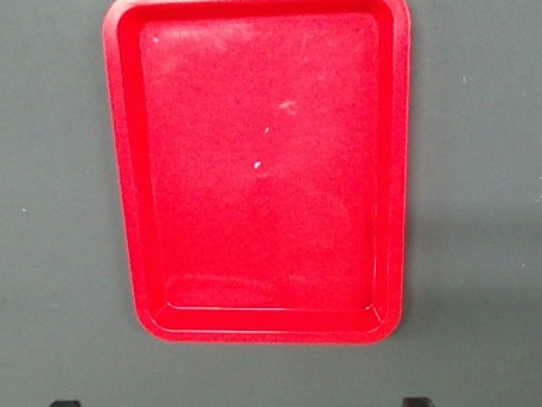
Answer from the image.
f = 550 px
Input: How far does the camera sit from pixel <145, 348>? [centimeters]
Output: 59.1 centimeters
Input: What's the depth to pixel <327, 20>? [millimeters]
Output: 487 millimeters
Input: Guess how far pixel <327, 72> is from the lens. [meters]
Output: 0.498 meters
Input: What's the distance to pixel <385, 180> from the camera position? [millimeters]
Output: 502 millimeters
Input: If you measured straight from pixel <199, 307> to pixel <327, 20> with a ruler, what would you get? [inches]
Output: 12.2 inches
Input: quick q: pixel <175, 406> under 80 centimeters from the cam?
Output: yes
